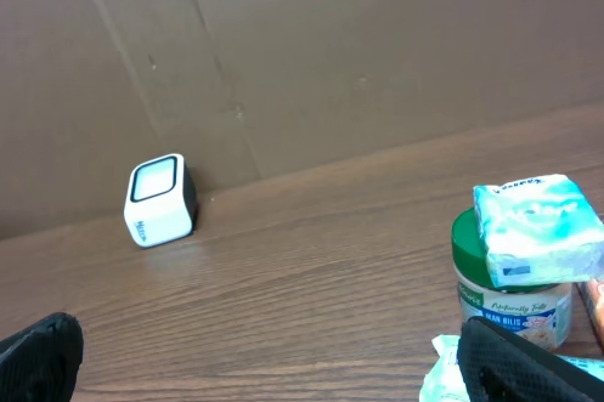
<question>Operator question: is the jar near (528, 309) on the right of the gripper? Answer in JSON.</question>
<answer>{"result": true}</answer>
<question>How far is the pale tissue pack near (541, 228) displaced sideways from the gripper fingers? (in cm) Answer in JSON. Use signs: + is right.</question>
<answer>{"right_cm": 14}</answer>
